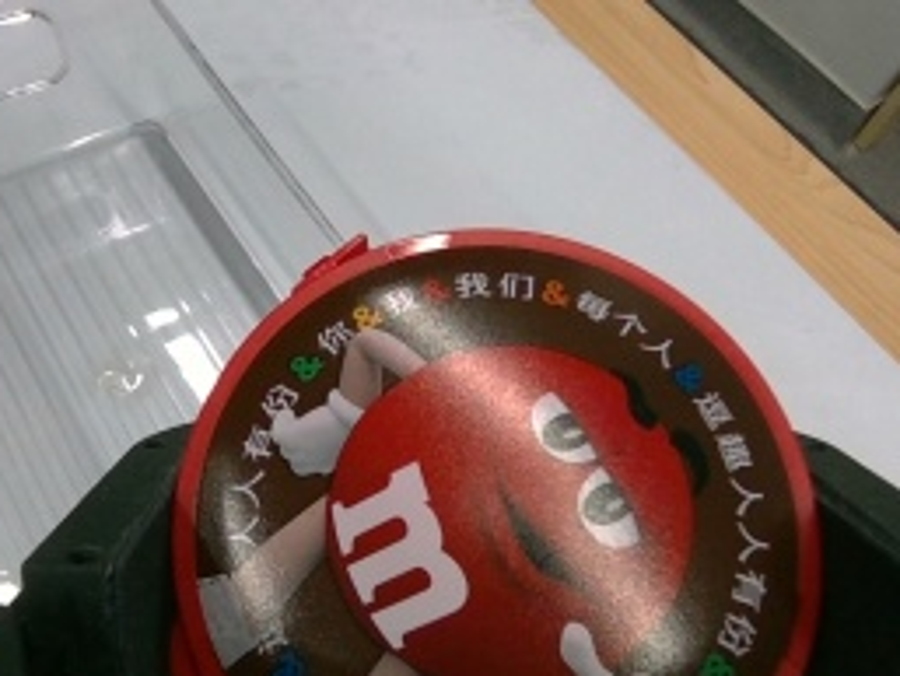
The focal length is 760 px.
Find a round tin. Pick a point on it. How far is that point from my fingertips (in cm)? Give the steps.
Where the fingertips would meet: at (468, 464), depth ≈ 11.2 cm
Round tin: at (495, 527), depth ≈ 8.0 cm
Forward = object depth - fingertip depth = 8.0 - 11.2 = -3.2 cm
Right of the fingertips ≈ 0.0 cm
Down from the fingertips ≈ 0.5 cm
Total distance = sqrt(forward^2 + right^2 + down^2) = sqrt((-3.2)^2 + 0.0^2 + 0.5^2) = 3.2 cm
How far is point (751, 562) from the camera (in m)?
0.08
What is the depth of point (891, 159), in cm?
136.0
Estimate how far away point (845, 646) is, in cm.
7.6
